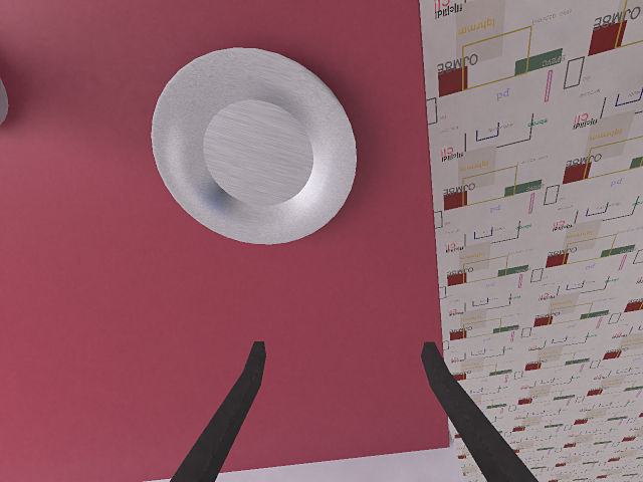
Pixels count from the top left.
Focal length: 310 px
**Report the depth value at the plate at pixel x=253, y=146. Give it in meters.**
About 0.296 m.

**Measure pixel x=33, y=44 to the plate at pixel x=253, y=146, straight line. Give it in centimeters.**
About 18.4 cm, straight-line.

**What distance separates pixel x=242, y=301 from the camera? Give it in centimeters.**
I'd say 42.7 cm.

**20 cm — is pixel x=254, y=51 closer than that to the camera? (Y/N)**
N

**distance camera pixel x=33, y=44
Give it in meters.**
Looks like 0.251 m.

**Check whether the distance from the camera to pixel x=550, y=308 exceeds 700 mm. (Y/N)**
Y

